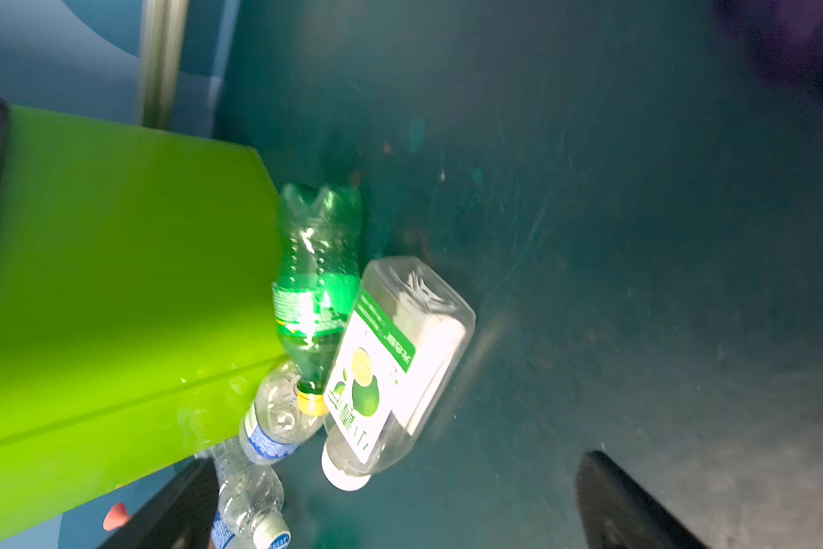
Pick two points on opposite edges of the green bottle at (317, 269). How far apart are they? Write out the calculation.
Actual size ≈ 15.5 cm
Endpoints: (306, 413), (324, 186)
Apparent size = √((324 − 306)² + (413 − 186)²) = 228 px
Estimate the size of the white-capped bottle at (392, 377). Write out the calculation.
Actual size ≈ 15.7 cm
Endpoints: (355, 489), (429, 268)
Apparent size = √((429 − 355)² + (489 − 268)²) = 233 px
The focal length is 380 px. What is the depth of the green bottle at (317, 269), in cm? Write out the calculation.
Depth = focal length × actual size / apparent size = 380 × 15.5 / 228 = 25.8 cm
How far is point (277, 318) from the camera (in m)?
0.27
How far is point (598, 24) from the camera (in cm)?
16.3
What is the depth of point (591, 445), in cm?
17.5
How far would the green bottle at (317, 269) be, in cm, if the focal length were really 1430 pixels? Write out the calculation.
Depth = focal length × actual size / apparent size = 1430 × 15.5 / 228 = 97.2 cm
